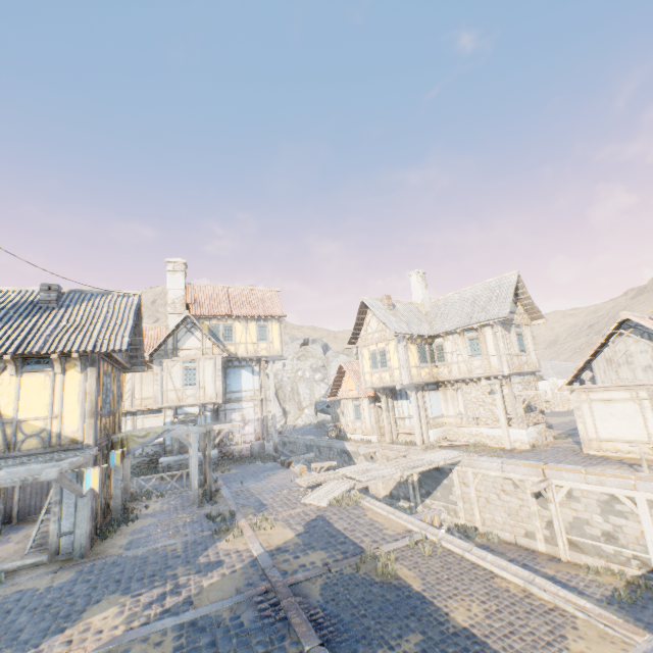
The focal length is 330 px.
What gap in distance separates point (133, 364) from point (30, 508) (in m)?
6.73

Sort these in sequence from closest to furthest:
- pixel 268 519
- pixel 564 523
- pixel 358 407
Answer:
1. pixel 268 519
2. pixel 564 523
3. pixel 358 407

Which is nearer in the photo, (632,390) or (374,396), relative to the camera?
(632,390)

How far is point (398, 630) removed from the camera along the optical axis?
17.8ft

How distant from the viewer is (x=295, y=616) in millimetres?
5848

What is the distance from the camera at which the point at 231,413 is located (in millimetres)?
22750

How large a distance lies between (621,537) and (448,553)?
8713 millimetres

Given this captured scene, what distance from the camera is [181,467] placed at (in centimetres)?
1861

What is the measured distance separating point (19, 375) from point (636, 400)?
74.9 ft

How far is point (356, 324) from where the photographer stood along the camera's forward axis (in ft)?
75.2

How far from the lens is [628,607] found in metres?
9.90

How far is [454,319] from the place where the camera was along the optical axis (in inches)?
828

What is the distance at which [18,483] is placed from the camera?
30.3ft

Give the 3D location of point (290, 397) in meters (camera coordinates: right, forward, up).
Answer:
(-6.60, 59.53, -12.93)

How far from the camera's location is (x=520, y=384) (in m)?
18.9

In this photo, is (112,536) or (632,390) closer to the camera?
(112,536)

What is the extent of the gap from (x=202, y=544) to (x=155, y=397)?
13.2 m

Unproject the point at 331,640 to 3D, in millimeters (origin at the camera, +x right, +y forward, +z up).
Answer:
(75, 5332, -5124)

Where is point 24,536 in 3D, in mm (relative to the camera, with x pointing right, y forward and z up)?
(-10583, 11461, -7360)

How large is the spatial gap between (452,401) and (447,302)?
22.3 ft

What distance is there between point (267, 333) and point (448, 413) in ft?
45.4

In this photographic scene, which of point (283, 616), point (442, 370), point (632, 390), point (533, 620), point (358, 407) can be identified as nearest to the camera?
point (533, 620)
